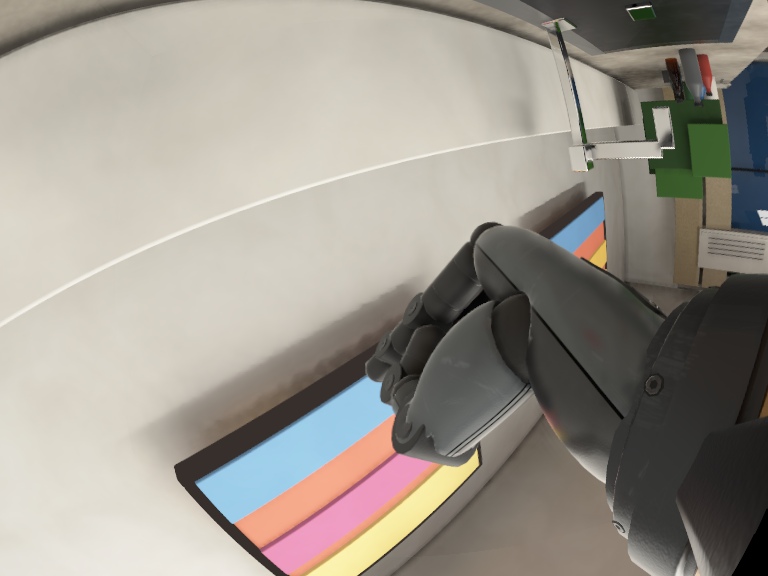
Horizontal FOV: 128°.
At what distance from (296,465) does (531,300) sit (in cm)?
82.8

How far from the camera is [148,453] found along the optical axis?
64.2 cm

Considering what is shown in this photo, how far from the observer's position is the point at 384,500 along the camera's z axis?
0.957 meters

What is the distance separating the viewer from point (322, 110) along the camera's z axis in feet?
1.294

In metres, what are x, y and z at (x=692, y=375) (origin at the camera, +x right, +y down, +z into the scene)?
(0.045, 0.013, 0.034)

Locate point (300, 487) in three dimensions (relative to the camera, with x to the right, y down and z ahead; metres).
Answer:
(-0.217, 0.519, 0.772)

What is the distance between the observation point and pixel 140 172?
0.274m

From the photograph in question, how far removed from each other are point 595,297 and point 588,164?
28.90 inches

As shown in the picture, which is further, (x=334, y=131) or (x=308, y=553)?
(x=308, y=553)

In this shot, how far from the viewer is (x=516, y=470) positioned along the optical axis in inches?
68.74

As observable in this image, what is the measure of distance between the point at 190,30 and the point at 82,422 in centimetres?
81.6

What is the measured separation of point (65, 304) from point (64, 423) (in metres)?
0.284

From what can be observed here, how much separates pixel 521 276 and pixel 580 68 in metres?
1.420

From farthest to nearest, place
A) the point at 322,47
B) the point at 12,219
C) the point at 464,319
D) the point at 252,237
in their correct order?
the point at 252,237, the point at 322,47, the point at 12,219, the point at 464,319

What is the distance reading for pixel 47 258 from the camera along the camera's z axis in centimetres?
22.0

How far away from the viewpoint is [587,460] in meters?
0.057

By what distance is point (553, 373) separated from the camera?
64 millimetres

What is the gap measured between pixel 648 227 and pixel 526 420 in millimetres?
2649

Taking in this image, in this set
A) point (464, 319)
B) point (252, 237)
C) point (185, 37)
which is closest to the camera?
point (464, 319)

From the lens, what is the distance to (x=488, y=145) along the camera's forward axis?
1.320 metres

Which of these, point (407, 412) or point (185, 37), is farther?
point (185, 37)

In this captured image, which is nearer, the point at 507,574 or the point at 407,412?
the point at 407,412

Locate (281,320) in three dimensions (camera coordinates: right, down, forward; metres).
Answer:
(-0.264, 0.084, 0.853)
